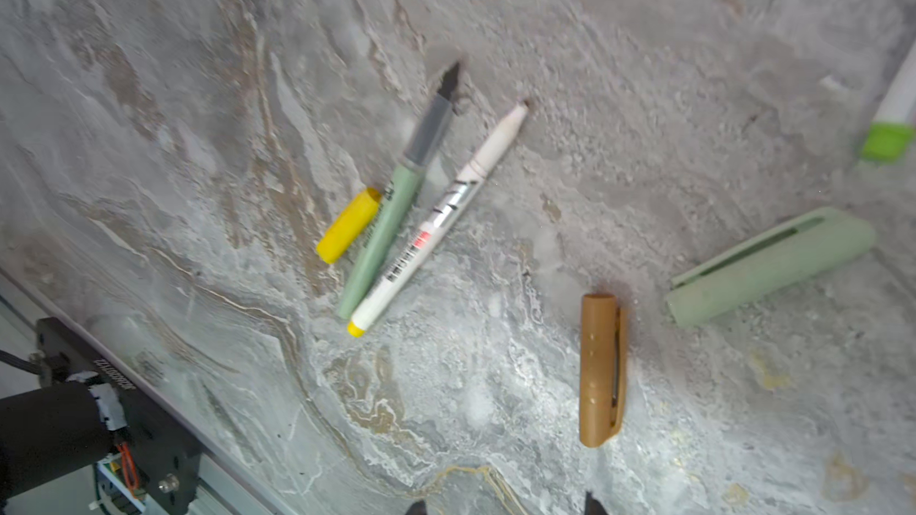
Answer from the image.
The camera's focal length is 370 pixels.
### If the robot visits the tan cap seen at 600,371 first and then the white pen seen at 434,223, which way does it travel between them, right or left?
Left

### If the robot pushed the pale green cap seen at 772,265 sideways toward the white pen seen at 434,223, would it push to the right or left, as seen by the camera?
Left

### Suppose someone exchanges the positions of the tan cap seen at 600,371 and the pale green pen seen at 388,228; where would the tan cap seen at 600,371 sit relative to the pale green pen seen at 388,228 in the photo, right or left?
Left

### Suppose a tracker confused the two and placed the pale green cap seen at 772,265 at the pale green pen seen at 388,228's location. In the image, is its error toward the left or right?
Left

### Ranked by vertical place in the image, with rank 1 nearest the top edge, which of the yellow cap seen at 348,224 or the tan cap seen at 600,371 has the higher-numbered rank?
The tan cap

